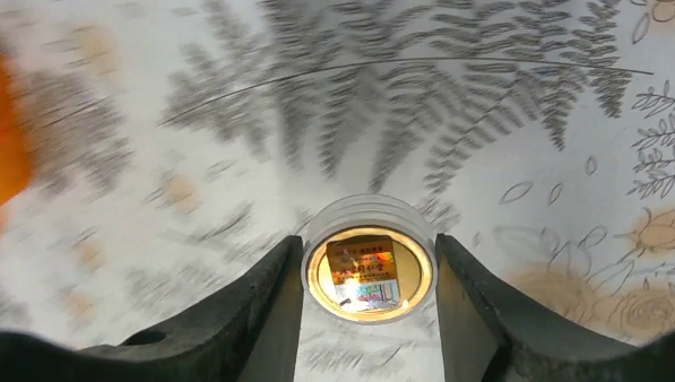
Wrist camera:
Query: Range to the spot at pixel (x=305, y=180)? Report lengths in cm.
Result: 18.5 cm
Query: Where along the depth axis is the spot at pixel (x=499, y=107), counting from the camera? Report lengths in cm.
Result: 15.6 cm
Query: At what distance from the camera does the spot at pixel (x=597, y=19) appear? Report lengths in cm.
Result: 13.7 cm
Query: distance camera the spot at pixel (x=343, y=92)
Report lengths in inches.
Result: 6.5 in
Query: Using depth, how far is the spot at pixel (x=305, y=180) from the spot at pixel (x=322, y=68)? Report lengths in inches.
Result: 1.7 in
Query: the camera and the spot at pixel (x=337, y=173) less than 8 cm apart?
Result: No
